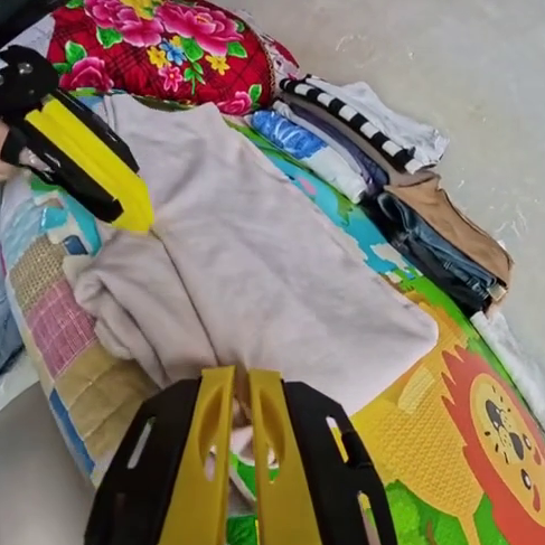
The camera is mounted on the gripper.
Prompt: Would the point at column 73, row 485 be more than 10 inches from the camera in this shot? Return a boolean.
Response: True

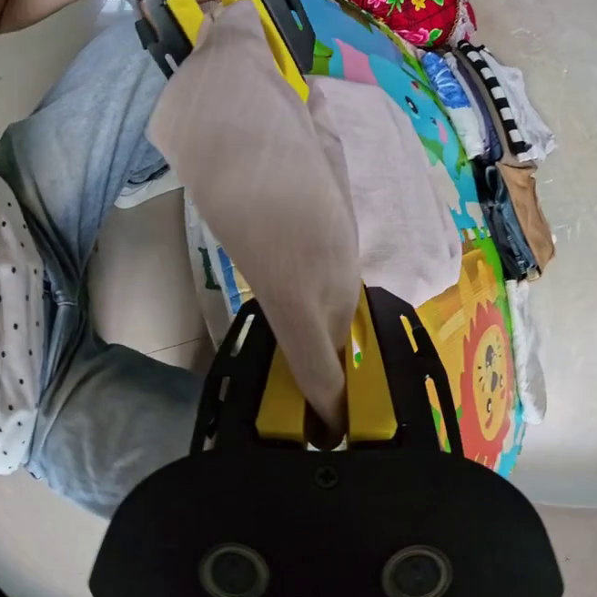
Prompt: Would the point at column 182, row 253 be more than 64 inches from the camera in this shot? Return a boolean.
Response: False

